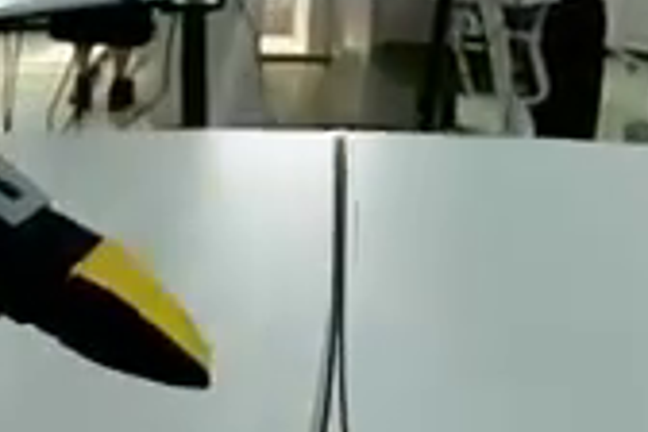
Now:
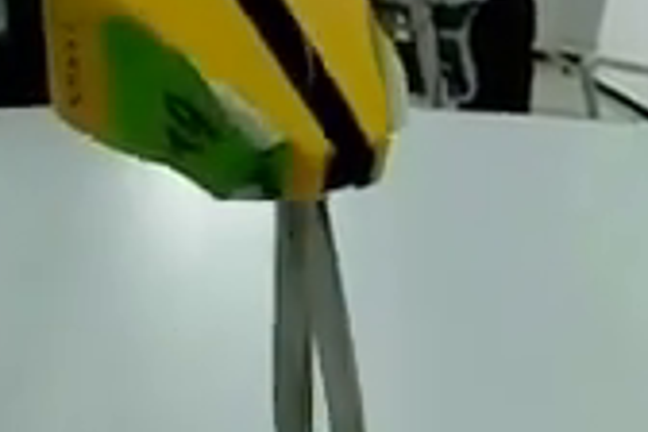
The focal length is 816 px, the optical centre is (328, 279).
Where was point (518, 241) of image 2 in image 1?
[598, 289]
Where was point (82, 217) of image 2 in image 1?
[169, 260]
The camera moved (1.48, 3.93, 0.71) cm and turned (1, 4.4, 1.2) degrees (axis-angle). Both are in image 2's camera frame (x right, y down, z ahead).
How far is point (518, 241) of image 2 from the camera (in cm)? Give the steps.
In image 1: (598, 289)
Lens distortion: too large to triangulate
Depth by eye ≈ 53.8 cm
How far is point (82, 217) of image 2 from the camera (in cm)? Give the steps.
In image 1: (169, 260)
Lens distortion: too large to triangulate
Depth by eye ≈ 50.8 cm
